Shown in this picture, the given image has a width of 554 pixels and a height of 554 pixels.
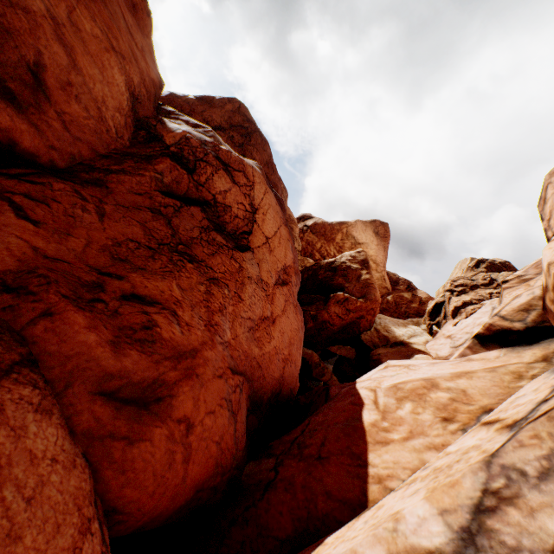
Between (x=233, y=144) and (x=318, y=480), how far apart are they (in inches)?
1284

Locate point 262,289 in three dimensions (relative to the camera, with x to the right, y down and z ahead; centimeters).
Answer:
(-65, 57, 1257)

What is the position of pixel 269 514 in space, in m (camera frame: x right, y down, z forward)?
(-0.19, 6.12, 7.13)

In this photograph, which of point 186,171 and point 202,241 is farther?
point 186,171

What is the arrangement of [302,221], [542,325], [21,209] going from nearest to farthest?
[21,209]
[542,325]
[302,221]

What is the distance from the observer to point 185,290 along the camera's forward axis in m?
8.33

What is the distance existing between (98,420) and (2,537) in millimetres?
1732

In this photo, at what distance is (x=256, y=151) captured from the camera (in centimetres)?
3231

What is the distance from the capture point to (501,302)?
11828 mm

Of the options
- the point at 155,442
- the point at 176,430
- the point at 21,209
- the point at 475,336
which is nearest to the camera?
the point at 155,442

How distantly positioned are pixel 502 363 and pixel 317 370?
24.7 metres

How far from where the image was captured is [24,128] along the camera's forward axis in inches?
316

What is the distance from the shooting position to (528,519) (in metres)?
3.01

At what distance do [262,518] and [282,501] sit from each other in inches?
24.5

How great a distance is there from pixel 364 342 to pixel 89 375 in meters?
33.3

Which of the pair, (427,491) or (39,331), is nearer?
(427,491)

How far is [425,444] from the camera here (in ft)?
23.2

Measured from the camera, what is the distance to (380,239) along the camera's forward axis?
5222 centimetres

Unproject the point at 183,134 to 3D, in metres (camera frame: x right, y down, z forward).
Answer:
(-4.60, -6.98, 13.57)

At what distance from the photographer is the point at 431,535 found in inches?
135

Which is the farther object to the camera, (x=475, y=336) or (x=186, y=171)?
(x=186, y=171)

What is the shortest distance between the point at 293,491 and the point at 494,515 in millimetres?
5493

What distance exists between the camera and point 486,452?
13.0 feet
